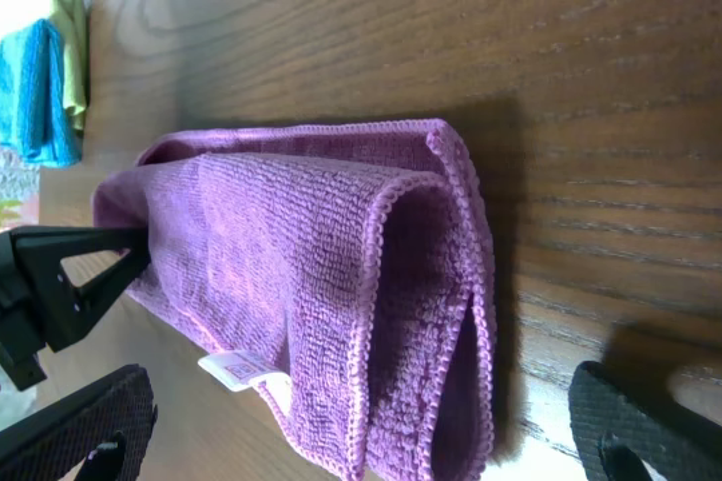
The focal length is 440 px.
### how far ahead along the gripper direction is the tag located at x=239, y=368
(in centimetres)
about 3.8 cm

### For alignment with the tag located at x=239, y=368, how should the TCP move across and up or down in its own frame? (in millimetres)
38 mm left / 26 mm down

